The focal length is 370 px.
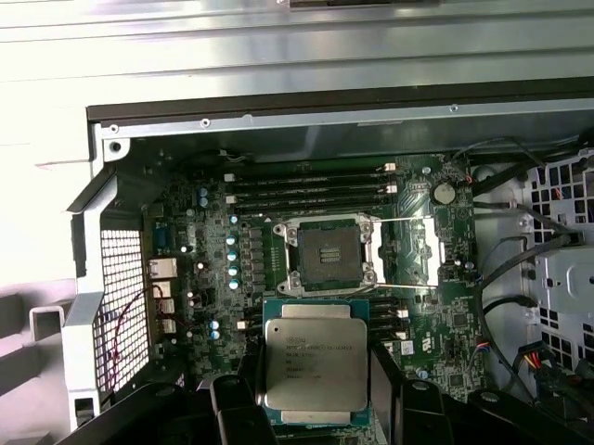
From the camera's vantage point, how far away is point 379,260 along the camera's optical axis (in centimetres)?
34.1

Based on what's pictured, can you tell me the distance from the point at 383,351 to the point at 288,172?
0.235 metres

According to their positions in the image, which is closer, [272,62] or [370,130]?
[370,130]

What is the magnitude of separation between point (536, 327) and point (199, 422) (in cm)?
38.4

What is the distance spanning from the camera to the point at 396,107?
0.662 feet

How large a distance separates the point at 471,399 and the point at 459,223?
10.99 inches

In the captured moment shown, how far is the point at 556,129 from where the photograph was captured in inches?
11.37

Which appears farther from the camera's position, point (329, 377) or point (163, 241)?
point (163, 241)

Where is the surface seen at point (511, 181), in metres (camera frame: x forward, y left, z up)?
(0.374, -0.222, 0.050)

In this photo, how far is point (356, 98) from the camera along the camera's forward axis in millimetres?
200

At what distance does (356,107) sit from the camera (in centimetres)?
20.1

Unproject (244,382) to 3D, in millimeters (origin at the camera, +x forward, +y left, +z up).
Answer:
(108, 15, -45)

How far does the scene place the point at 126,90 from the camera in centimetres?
37.2

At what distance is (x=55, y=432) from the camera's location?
13.94 inches

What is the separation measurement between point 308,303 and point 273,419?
0.049 m

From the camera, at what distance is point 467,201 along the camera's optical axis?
35.4 cm

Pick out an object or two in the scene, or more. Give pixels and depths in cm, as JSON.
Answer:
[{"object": "cpu", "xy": [315, 362], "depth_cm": 14.9}]

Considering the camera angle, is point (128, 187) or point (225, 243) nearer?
point (128, 187)
